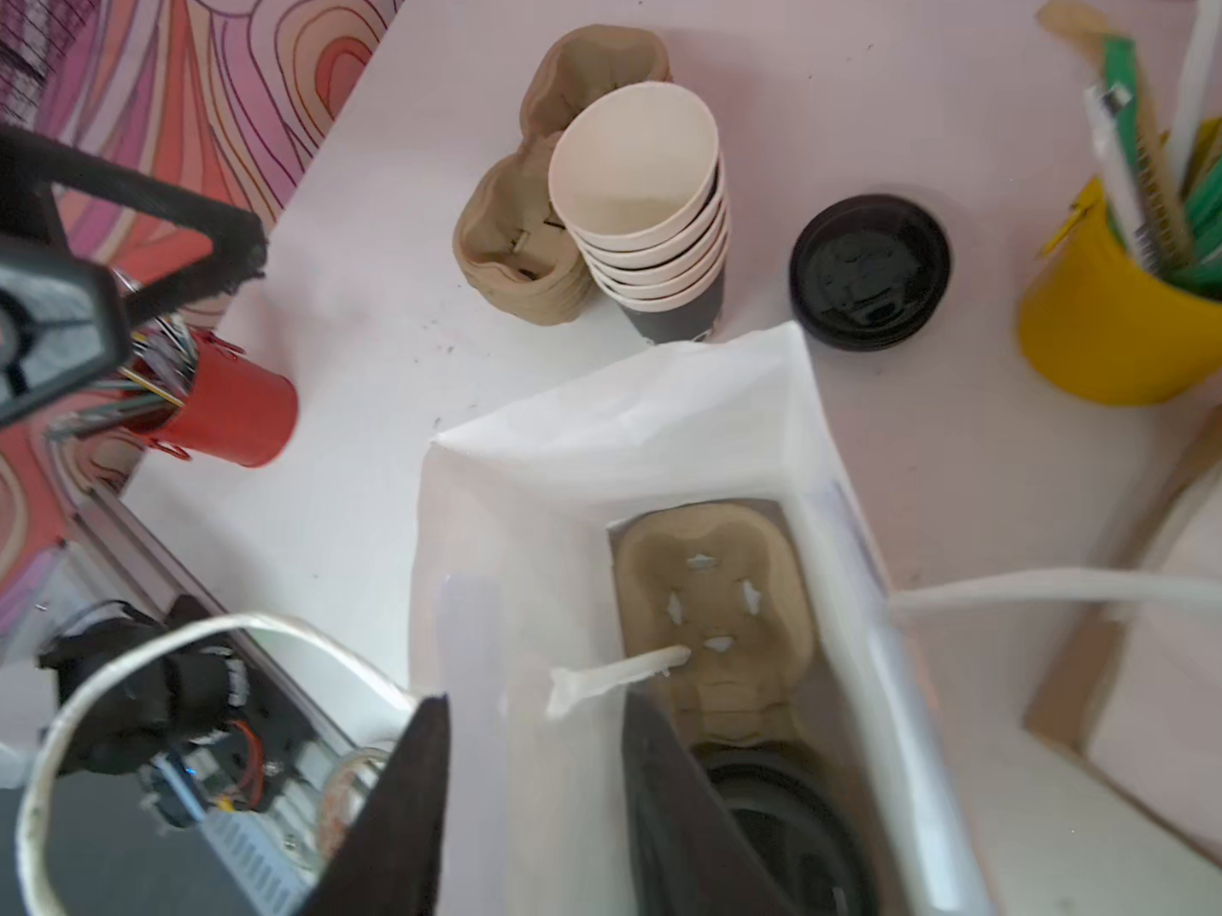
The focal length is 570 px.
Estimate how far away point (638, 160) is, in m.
0.354
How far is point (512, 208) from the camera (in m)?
0.467
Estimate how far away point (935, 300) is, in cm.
35.5
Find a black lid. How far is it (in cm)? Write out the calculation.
Pixel: (871, 263)
Edge pixels: (870, 195), (870, 350)
Size in the image = 350 − 195 = 155 px
Actual size ≈ 9.6 cm
Depth = focal length × actual size ÷ size in the image = 570 × 9.6 ÷ 155 = 35.3 cm
